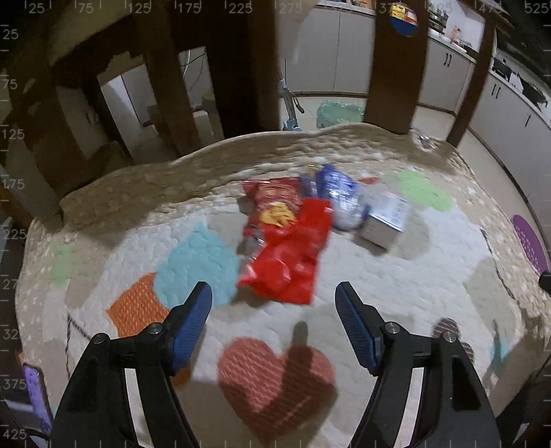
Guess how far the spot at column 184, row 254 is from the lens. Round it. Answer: 20 centimetres from the camera.
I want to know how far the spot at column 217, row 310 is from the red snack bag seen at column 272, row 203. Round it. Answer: Straight line: 11 centimetres.
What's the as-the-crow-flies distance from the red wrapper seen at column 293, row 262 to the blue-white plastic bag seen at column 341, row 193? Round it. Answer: They're about 9 centimetres apart.
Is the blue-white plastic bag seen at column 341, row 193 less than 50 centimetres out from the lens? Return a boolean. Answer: True
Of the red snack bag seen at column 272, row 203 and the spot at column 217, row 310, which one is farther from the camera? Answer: I think the red snack bag seen at column 272, row 203.
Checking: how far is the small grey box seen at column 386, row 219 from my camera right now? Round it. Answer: 17 centimetres from the camera.
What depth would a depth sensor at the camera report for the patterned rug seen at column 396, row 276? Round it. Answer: I'd say 18 centimetres.
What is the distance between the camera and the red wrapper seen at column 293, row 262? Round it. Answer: Looks like 16 centimetres.
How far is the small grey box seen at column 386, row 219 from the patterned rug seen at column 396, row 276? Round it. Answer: Close to 6 centimetres.
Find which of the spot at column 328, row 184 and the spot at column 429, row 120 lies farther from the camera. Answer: I'd go with the spot at column 429, row 120.
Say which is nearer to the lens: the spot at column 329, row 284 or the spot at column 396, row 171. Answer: Pretty sure it's the spot at column 329, row 284.
